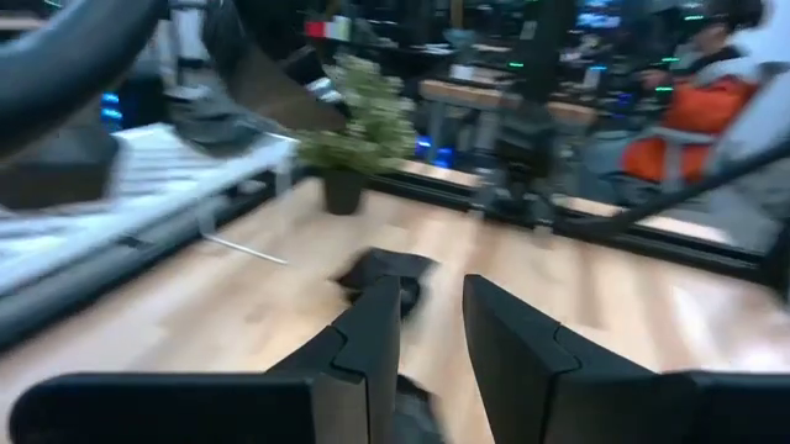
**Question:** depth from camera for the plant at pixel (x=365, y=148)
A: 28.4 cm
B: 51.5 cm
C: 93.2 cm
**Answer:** B

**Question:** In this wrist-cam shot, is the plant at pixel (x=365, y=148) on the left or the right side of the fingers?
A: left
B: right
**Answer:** A

